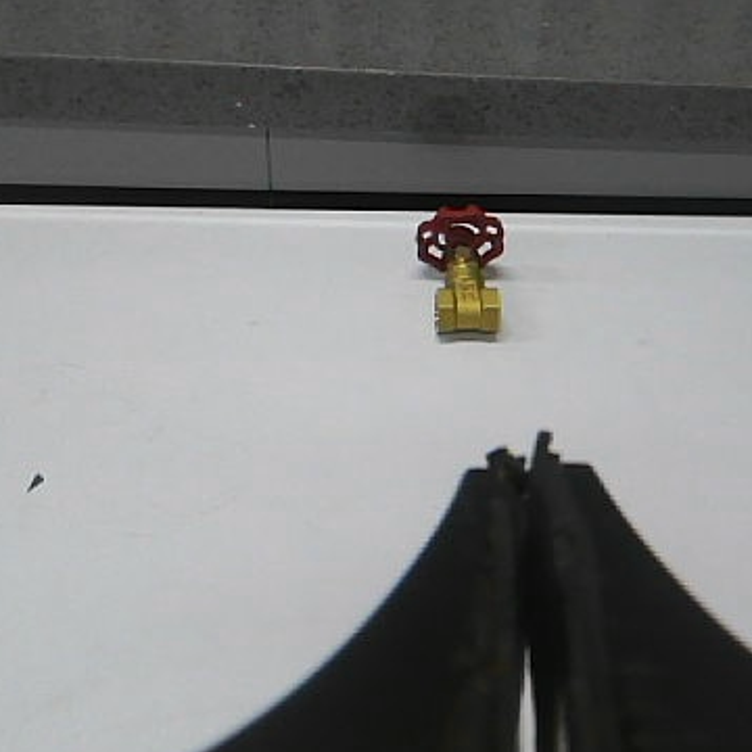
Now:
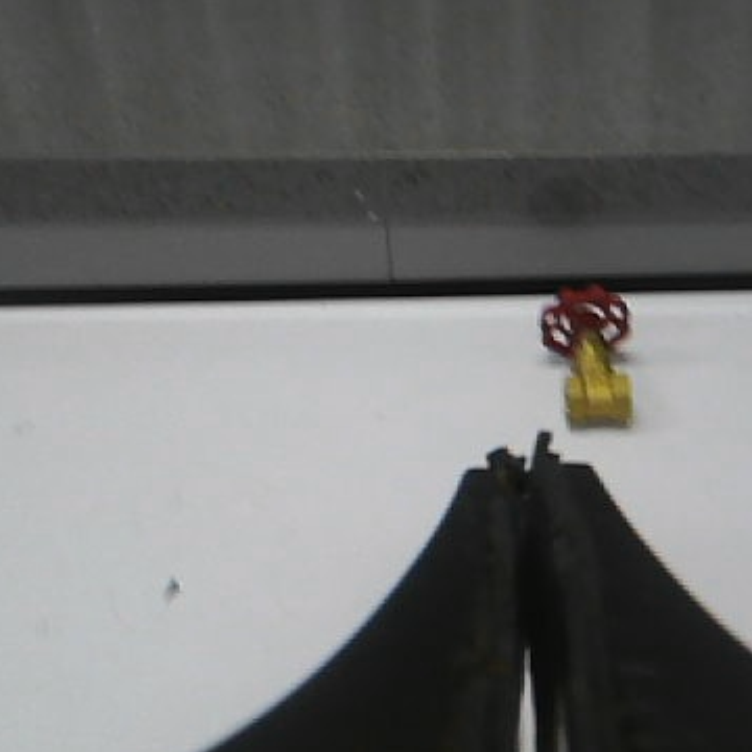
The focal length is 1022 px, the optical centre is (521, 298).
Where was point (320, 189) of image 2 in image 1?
[199, 96]
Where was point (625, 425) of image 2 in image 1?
[493, 337]
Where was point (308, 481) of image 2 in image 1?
[178, 385]
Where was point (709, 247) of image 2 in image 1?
[586, 172]
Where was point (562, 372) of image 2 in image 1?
[435, 286]
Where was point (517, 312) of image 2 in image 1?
[391, 225]
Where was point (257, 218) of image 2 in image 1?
[133, 122]
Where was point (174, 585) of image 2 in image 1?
[39, 479]
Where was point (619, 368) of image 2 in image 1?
[490, 283]
